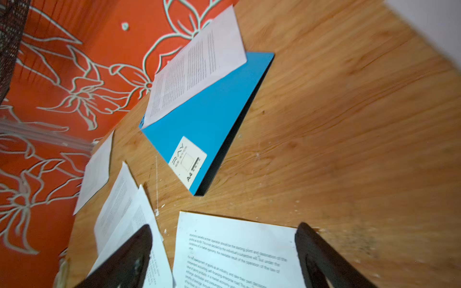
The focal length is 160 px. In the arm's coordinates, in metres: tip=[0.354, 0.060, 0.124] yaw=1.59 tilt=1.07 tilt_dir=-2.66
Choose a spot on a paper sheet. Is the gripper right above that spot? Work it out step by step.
Paper sheet: at (229, 253)
Where the gripper would land: (286, 225)
Error right in the image ≈ -0.076 m
Error up in the image ≈ -0.031 m
Image right, in the arm's axes = (cos(yaw), sin(yaw)) = (cos(1.59), sin(1.59)) = (-0.019, 1.000)
Image up, in the arm's axes = (-sin(yaw), cos(yaw)) = (-1.000, -0.019)
Move = error right × image right + error up × image up = -0.076 × (-0.019, 1.000) + (-0.031) × (-1.000, -0.019) = (0.032, -0.075) m
New position = tip + move = (0.354, 0.060) + (0.032, -0.075) = (0.386, -0.015) m
Distance to move = √(0.032² + (-0.075)²) = 0.082 m
Lined up (within 0.02 m)? 0.082 ≥ 0.02, so no
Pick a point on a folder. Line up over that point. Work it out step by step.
Folder: at (192, 136)
Where the gripper would land: (286, 225)
Error right in the image ≈ -0.137 m
Error up in the image ≈ 0.130 m
Image right, in the arm's axes = (cos(yaw), sin(yaw)) = (cos(1.59), sin(1.59)) = (-0.019, 1.000)
Image up, in the arm's axes = (-sin(yaw), cos(yaw)) = (-1.000, -0.019)
Move = error right × image right + error up × image up = -0.137 × (-0.019, 1.000) + 0.130 × (-1.000, -0.019) = (-0.127, -0.139) m
New position = tip + move = (0.354, 0.060) + (-0.127, -0.139) = (0.227, -0.079) m
Distance to move = √((-0.127)² + (-0.139)²) = 0.188 m
Lined up to begin with (within 0.02 m)? 0.188 ≥ 0.02, so no
